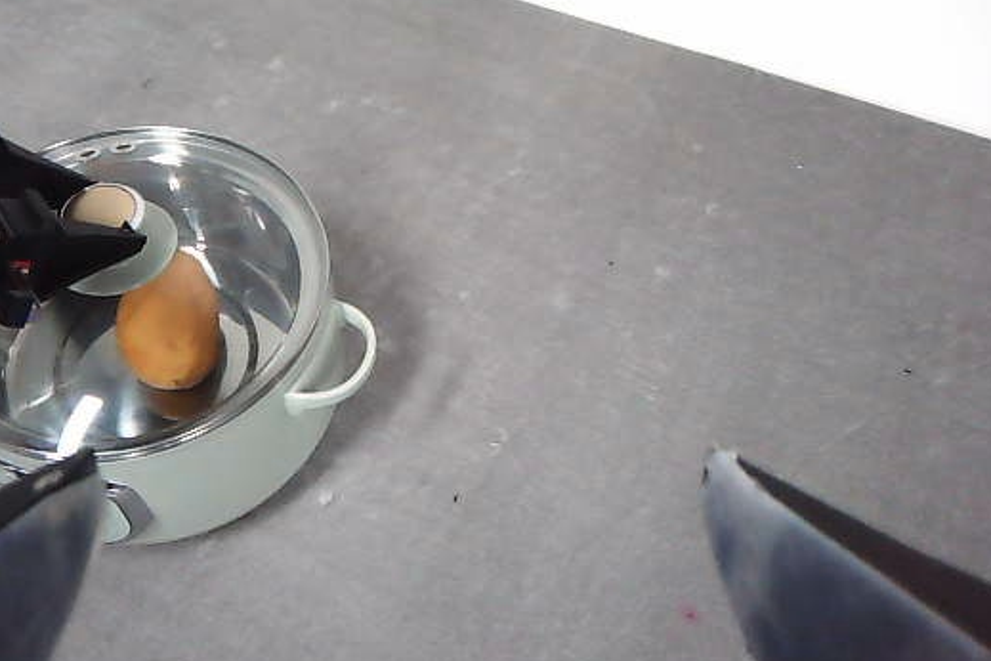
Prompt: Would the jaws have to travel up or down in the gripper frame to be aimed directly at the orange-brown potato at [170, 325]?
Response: down

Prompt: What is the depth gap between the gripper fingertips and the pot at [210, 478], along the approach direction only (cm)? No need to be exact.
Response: 30 cm

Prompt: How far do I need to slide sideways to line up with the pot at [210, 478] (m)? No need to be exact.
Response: left by 0.11 m

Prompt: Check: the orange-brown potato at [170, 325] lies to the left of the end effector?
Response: yep

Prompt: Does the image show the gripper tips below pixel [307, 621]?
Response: nope

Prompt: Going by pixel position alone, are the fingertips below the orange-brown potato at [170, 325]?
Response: yep

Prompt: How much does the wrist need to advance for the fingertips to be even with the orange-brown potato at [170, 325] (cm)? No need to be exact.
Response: 37 cm

